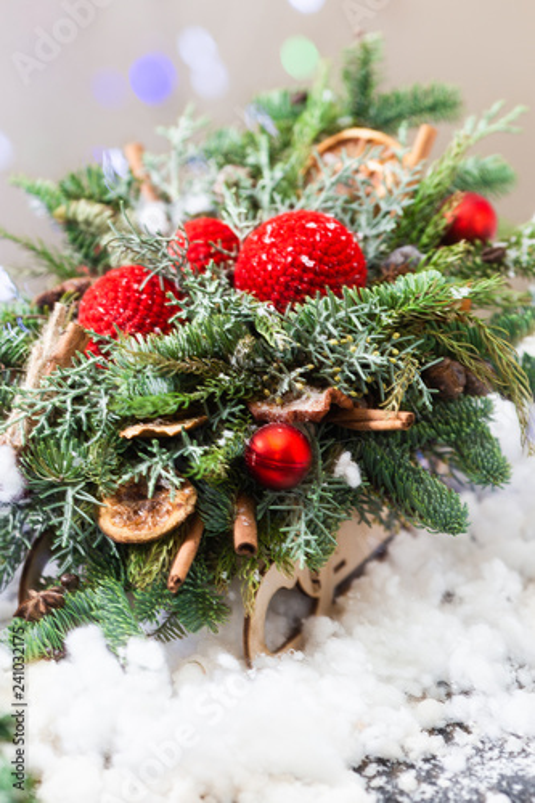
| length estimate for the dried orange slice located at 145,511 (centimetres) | 5.3 |
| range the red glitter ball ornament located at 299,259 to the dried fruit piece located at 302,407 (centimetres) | 8.4 |
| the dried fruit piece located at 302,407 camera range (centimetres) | 57.1 |
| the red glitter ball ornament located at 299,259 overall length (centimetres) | 6.9 |
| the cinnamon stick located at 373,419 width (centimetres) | 1.1 |
